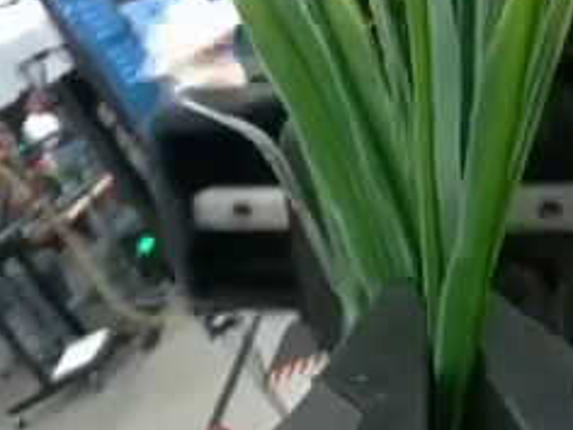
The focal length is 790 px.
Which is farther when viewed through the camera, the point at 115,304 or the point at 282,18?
the point at 115,304

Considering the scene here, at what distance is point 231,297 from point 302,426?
0.16m

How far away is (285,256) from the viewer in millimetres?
217

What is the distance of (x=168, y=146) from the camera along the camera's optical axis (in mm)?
214

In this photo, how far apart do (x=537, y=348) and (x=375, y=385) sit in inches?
0.71

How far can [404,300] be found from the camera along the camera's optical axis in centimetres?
9.3

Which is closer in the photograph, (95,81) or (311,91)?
(311,91)

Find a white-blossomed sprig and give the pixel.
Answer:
[428, 49]

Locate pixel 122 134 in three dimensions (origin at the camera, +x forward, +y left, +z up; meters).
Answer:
(1.313, 0.263, 0.131)

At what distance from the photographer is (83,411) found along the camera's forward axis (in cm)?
439.6

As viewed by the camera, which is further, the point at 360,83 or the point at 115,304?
the point at 115,304

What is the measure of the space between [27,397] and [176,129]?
507.9cm

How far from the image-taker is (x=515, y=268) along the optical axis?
0.19m

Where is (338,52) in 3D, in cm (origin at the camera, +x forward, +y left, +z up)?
(10.5, -0.7, 2.2)

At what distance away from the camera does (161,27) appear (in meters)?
1.39

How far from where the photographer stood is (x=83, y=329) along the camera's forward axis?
5054 millimetres

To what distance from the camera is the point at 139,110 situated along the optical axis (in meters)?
1.20
